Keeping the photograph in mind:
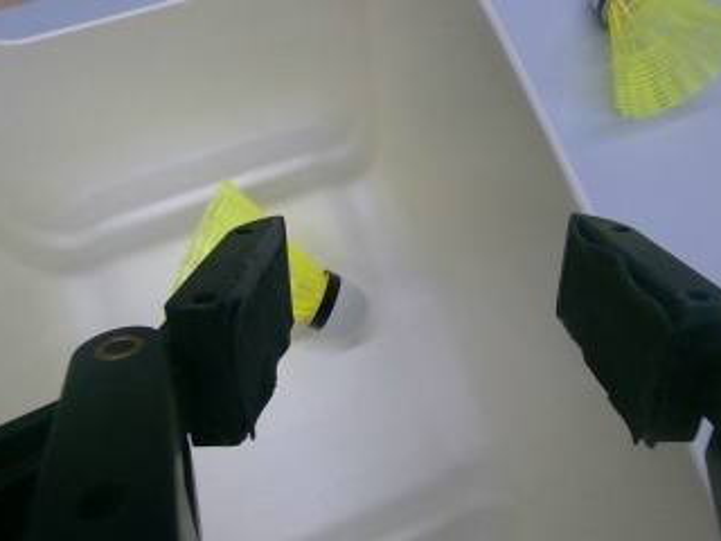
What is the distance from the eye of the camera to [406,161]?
0.250 meters

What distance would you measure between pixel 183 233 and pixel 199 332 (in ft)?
0.593

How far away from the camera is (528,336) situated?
0.796ft

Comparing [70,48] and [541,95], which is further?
[541,95]

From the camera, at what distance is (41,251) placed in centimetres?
23.7

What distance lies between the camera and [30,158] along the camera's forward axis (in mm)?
212

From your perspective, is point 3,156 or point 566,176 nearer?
point 3,156

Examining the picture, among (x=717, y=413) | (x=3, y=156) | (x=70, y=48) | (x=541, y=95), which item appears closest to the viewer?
(x=717, y=413)

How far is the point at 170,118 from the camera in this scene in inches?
8.78

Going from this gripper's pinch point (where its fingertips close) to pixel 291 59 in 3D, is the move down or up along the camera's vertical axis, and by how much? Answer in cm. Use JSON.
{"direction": "up", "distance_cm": 8.5}

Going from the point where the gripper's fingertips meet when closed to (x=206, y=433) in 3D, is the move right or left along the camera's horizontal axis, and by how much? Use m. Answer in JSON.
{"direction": "left", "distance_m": 0.036}

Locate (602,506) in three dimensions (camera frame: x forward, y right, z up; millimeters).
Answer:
(227, 117, -114)

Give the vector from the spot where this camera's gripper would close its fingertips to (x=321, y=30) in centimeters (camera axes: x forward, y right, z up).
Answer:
(8.7, -2.7, 9.0)

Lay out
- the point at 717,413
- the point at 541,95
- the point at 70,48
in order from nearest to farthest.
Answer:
the point at 717,413 < the point at 70,48 < the point at 541,95

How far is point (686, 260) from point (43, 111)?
30.8 centimetres

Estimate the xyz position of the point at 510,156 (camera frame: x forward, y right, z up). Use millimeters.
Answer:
(260, 82, 62)

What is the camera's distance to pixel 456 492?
0.221 meters

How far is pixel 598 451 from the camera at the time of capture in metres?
0.232

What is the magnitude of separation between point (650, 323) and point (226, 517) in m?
0.203

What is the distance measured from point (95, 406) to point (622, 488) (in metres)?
0.247

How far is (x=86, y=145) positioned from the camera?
0.723ft

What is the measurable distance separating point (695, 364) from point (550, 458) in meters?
0.182

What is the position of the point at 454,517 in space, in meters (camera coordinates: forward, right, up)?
(0.219, 0.043, -0.112)

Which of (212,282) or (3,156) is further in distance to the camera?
(3,156)

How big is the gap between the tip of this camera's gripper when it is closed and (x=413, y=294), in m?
0.133

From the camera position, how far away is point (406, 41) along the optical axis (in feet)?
0.615

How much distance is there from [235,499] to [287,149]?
0.545ft
